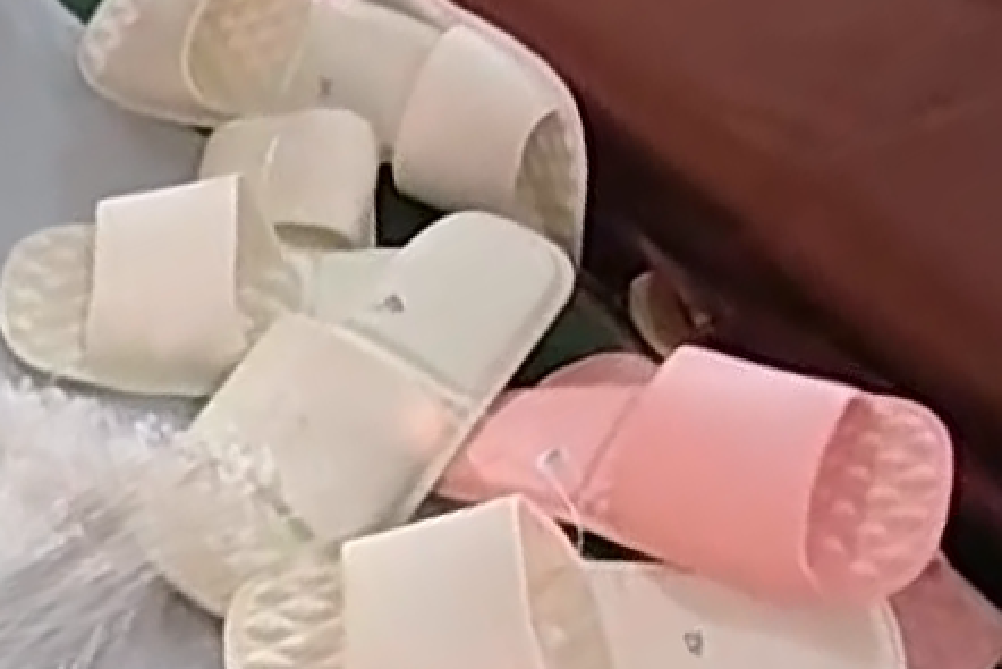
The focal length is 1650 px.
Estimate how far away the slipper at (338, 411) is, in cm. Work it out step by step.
Edges: (507, 219), (192, 600)
Physical size parallel to the image plane ≈ 21.9 cm
Size in pixels = √((507 - 192)² + (600 - 219)²) = 494 px
Depth = focal length · physical size / size in pixels = 1650 · 21.9 / 494 = 73.1 cm
